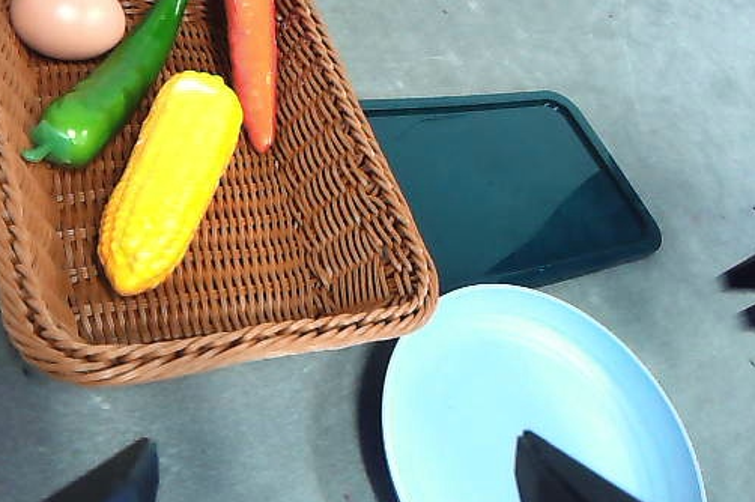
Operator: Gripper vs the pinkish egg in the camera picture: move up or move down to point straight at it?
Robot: Up.
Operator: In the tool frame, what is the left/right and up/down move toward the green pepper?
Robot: Left: 11.8 cm and up: 4.8 cm.
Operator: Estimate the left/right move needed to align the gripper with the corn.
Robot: Left: 8.1 cm.
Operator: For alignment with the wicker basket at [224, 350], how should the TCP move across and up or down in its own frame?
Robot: Left: 4.8 cm and down: 5.0 cm.
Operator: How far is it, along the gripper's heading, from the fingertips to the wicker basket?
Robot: 14.7 cm.
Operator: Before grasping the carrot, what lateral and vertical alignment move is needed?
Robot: Left: 5.3 cm and up: 7.9 cm.
